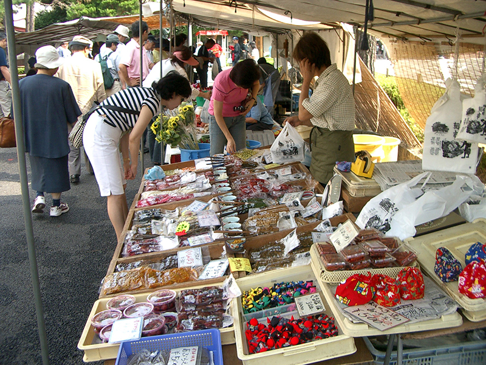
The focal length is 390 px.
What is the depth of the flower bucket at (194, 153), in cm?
475.8
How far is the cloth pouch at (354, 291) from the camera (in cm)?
162.5
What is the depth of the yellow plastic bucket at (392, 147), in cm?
549.6
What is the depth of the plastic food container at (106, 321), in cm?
192.7
